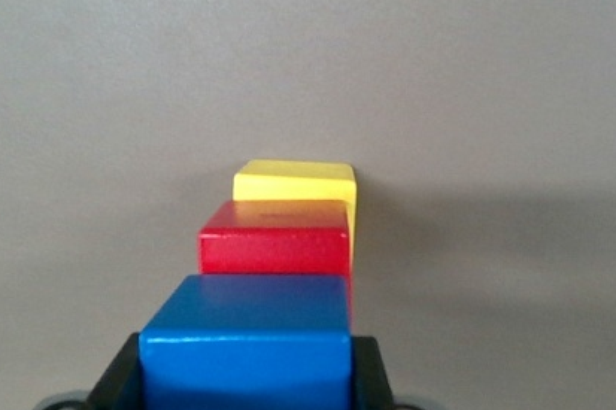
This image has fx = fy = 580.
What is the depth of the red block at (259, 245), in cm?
18.7
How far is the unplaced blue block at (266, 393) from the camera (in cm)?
13.4
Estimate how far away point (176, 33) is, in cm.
27.7
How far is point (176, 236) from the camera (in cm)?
29.1
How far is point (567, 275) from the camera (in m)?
0.278
